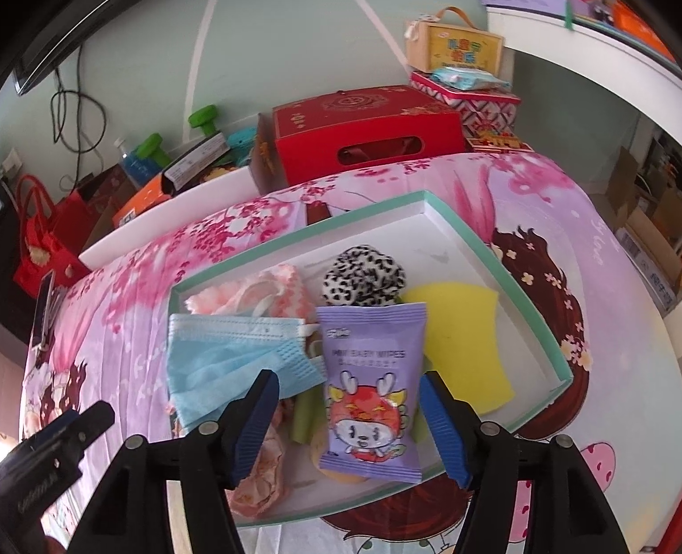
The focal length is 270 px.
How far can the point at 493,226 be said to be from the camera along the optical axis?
26.4cm

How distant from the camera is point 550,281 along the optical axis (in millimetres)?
210

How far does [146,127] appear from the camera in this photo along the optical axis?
483 millimetres

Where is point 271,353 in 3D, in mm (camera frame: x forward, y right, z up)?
(133, -36, -39)

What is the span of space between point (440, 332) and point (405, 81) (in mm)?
675

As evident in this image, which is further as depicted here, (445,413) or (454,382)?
(454,382)

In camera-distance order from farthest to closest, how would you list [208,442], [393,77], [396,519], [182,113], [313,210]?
1. [393,77]
2. [182,113]
3. [313,210]
4. [396,519]
5. [208,442]

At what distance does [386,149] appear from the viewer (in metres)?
0.431

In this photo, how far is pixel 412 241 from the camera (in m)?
0.271

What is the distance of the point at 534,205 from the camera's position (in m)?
0.276

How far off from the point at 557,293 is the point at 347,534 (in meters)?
0.272

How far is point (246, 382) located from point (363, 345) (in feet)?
0.214

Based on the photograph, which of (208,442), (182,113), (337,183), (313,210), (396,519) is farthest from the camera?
(182,113)

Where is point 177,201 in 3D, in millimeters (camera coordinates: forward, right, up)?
(365, -257, 125)

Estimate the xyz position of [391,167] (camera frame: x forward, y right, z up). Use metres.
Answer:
(0.361, 0.071, 0.156)

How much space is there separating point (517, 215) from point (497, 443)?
0.961 feet

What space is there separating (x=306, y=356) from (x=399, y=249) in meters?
0.164

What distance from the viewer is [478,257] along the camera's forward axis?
23.0 centimetres

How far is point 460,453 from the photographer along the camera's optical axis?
61mm

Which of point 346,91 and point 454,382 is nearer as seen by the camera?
point 454,382

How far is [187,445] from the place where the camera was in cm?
5.8

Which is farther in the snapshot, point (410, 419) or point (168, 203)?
point (168, 203)

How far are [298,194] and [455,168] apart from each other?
0.220 m
